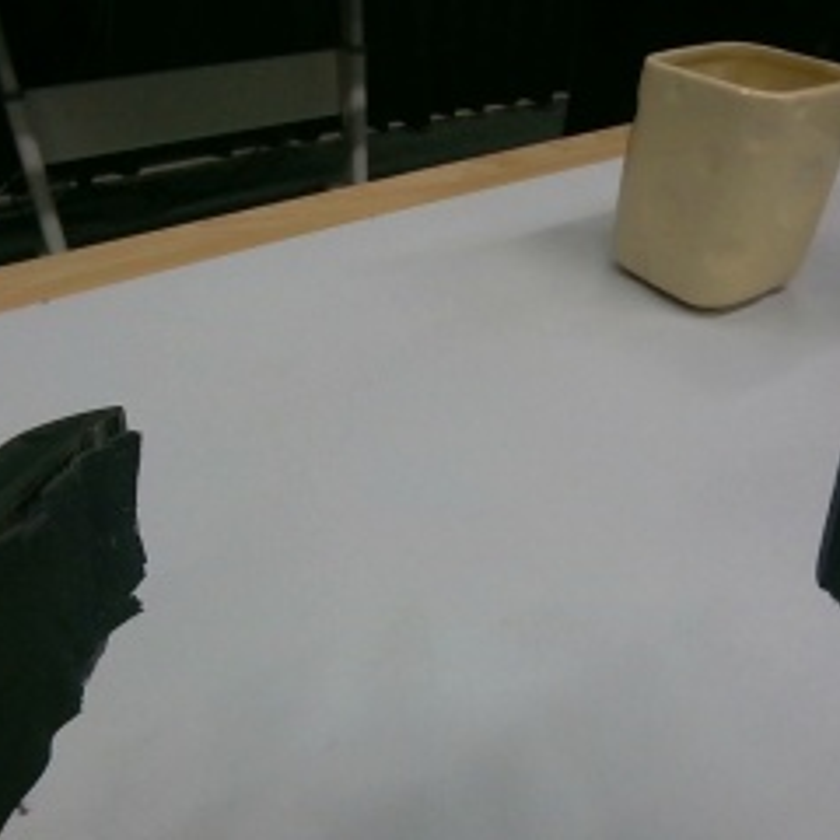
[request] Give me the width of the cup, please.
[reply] Roughly 99 millimetres.
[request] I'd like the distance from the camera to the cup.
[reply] Roughly 328 millimetres.
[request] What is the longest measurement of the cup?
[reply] Roughly 139 millimetres.
